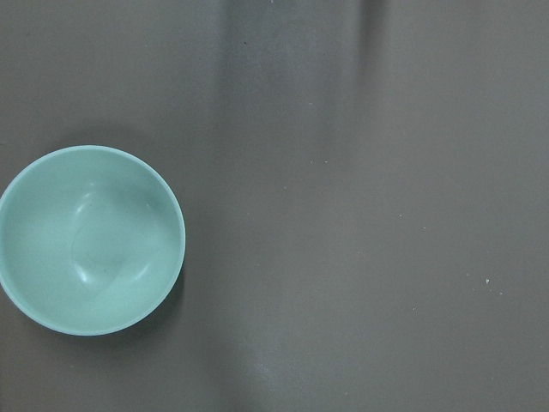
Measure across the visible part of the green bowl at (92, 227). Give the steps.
True span: about 13.6 cm
Opposite edges: (92, 146), (92, 334)
Span in the image = 334 - 146 = 188 px
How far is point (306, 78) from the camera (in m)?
0.35
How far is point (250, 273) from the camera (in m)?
0.34
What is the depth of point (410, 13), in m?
0.36
